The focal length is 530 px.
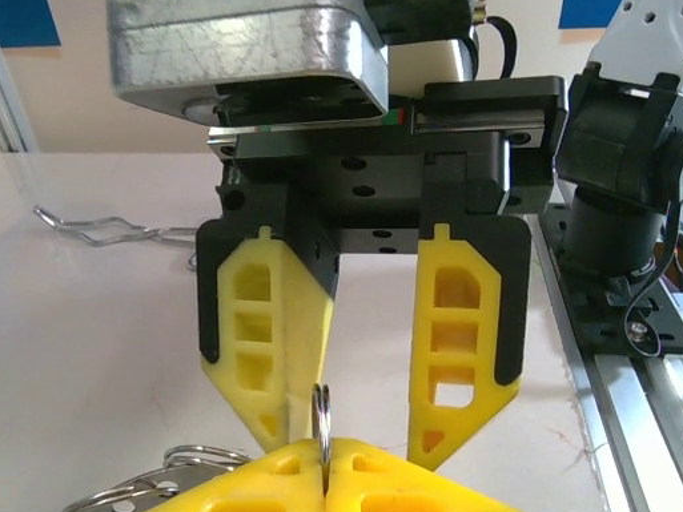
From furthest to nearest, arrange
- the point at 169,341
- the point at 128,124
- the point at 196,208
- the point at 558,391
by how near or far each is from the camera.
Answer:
the point at 128,124 > the point at 196,208 > the point at 169,341 > the point at 558,391

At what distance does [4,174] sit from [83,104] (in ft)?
0.542

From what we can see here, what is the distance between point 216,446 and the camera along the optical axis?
0.298 metres

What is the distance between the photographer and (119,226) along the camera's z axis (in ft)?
1.720

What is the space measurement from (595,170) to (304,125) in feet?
0.894

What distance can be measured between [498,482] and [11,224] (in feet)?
1.764

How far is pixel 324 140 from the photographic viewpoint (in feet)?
0.455

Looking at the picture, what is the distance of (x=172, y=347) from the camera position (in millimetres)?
370

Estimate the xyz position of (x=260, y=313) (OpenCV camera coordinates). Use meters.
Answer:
(-0.021, 0.015, 0.137)

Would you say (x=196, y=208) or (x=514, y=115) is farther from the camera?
(x=196, y=208)

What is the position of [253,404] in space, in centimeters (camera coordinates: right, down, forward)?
(-2.3, 3.9, 13.6)

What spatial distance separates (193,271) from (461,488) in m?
0.405

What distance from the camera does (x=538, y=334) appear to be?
14.41 inches

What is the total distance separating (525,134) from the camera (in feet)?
0.453

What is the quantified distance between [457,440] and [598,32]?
0.634 metres

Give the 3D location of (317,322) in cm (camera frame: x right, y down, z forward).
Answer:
(-0.8, 2.1, 16.6)

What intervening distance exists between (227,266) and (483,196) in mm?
68

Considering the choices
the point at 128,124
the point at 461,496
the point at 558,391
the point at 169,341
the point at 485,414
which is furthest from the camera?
the point at 128,124

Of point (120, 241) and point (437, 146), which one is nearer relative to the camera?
point (437, 146)

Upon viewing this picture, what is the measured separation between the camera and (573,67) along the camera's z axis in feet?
2.098

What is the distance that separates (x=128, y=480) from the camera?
0.280 metres

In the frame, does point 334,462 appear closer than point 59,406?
Yes

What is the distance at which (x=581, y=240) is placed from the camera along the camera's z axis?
15.51 inches
